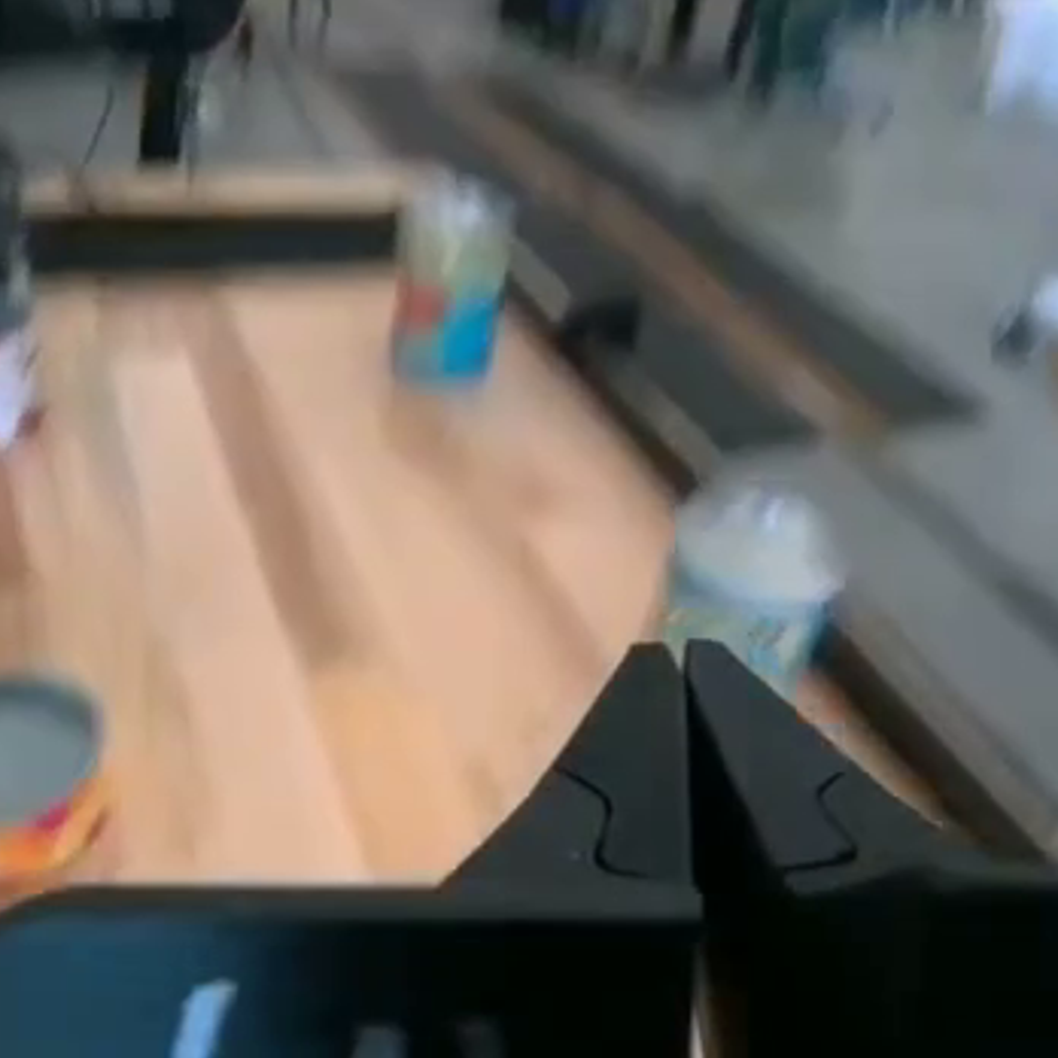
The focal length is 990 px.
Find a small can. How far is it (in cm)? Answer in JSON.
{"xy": [454, 226], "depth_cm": 56.6}
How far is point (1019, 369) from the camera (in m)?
3.016
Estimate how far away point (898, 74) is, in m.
5.029
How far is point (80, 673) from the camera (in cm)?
39.0
